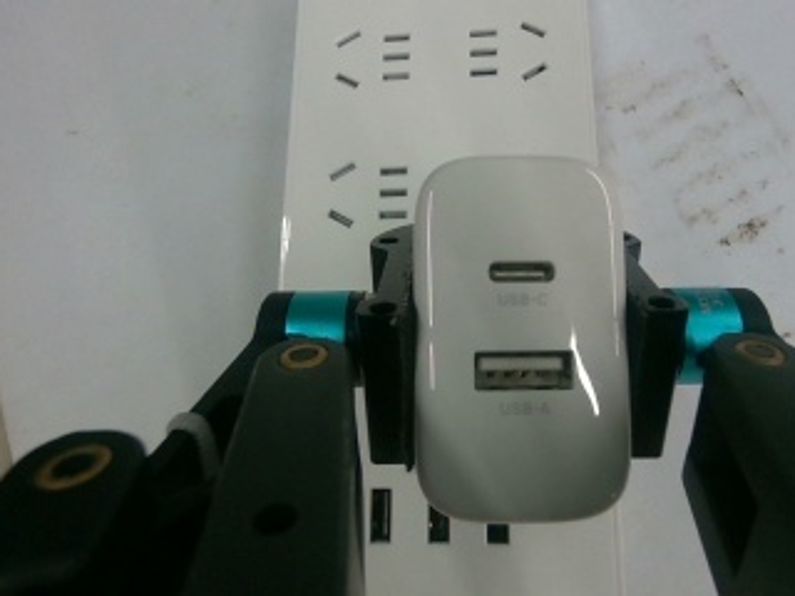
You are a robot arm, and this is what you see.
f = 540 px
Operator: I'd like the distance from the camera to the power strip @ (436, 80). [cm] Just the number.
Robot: 15
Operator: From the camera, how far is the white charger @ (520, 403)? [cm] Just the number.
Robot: 9
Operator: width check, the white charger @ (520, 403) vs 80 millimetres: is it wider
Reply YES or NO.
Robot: NO
